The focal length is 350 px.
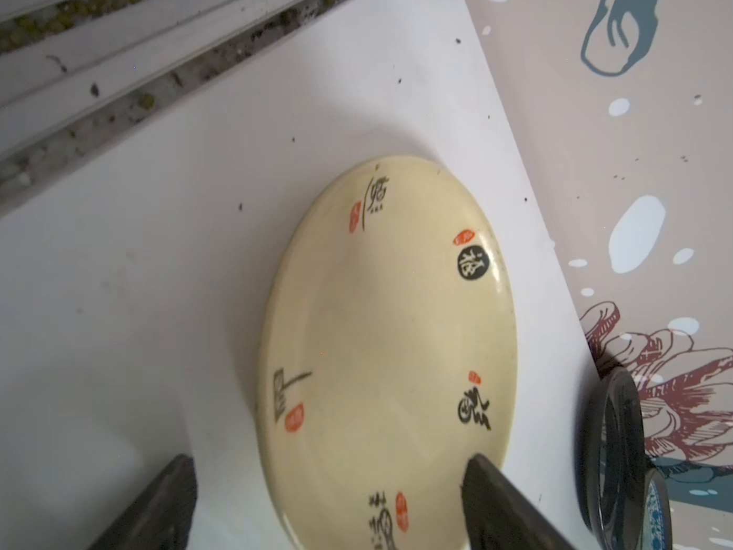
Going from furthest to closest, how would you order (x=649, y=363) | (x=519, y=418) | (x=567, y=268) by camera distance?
(x=649, y=363)
(x=567, y=268)
(x=519, y=418)

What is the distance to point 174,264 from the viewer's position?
92mm

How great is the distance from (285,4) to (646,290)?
324 mm

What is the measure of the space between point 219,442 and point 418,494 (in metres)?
0.10

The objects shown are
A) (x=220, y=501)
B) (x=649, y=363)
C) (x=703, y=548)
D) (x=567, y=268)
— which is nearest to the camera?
(x=220, y=501)

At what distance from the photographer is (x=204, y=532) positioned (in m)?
0.10

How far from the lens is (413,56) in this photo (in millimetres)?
180

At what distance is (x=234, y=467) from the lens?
0.336 feet

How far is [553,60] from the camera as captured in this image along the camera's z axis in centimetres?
23.3

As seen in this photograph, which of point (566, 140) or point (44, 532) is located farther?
point (566, 140)

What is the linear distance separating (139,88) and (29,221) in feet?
0.18

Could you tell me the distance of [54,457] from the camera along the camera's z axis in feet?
0.24

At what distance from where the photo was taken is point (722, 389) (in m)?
0.34

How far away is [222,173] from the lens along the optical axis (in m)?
0.10

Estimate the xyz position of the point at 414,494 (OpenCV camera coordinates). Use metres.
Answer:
(0.019, 0.087, 0.156)

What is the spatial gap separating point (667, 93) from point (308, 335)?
0.24 m

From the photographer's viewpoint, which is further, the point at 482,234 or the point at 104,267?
the point at 482,234

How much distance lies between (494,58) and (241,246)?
223mm

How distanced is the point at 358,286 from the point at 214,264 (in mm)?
59

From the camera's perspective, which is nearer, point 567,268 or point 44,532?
point 44,532

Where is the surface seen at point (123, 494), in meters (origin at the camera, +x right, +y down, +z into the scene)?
(-0.060, 0.051, 0.082)

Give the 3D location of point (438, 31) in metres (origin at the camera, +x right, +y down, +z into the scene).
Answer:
(0.038, -0.124, 0.197)

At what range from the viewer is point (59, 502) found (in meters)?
0.07
